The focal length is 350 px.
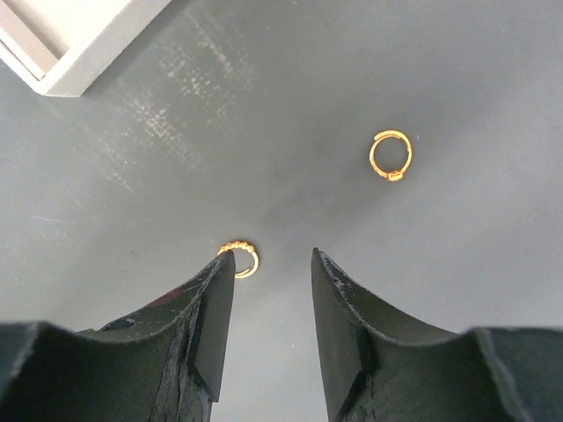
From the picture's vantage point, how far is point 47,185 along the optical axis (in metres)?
0.179

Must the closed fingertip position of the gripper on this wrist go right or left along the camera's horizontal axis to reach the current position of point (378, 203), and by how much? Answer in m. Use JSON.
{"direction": "right", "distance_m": 0.056}

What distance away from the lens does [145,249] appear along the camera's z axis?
191mm

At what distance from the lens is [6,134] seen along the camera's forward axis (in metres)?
0.171

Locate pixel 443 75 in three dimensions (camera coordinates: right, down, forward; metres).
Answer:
(0.078, -0.067, 0.164)

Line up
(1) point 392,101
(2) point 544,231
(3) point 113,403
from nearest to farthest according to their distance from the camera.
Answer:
(3) point 113,403
(1) point 392,101
(2) point 544,231

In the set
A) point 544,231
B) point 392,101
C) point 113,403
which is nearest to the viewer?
point 113,403

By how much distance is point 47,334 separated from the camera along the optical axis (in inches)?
1.32

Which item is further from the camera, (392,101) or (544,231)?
(544,231)

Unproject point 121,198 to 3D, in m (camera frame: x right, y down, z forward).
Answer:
(-0.085, -0.008, 0.182)

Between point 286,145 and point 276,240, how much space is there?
0.170 ft

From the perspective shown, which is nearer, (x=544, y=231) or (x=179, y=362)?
(x=179, y=362)

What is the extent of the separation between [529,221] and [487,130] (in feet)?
0.193

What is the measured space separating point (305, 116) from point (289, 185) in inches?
1.41

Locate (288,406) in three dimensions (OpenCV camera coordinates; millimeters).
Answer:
(4, 128, 227)

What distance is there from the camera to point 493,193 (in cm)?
18.3

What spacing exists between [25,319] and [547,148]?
0.308m

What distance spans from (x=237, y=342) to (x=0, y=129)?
6.71 inches

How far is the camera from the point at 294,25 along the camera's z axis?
157 millimetres

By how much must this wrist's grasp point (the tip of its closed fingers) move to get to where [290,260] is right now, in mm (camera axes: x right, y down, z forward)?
(9, 6, 45)

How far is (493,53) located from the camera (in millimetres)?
161

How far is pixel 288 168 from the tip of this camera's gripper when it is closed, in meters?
0.053

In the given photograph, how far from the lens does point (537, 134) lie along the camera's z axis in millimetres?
173

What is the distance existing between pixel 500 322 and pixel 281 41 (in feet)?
0.668

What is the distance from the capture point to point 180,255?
0.631ft

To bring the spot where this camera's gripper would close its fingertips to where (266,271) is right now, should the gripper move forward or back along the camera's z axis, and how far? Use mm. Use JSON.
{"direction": "forward", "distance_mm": 47}

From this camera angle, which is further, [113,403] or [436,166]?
[436,166]
